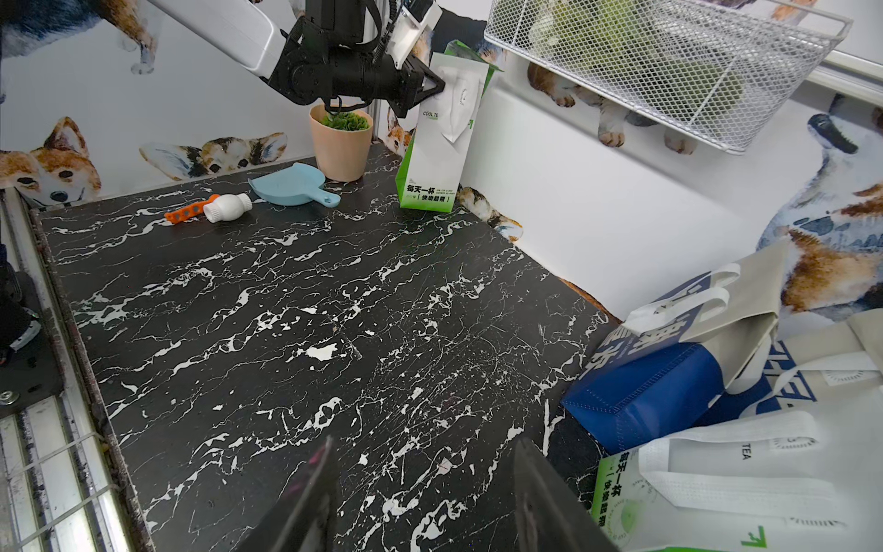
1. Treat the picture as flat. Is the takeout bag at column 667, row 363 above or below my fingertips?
above
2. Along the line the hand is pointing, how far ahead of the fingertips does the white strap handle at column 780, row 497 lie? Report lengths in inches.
2.7
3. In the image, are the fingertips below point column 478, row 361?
yes
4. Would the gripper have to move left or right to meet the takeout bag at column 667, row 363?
right
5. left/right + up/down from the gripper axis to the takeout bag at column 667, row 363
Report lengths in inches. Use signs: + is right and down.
(10.4, 5.6)
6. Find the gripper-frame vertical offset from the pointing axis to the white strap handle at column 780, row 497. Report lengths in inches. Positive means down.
5.2
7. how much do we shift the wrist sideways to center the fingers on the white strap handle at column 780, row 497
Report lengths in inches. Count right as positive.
9.5
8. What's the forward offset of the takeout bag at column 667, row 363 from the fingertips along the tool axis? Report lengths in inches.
8.2
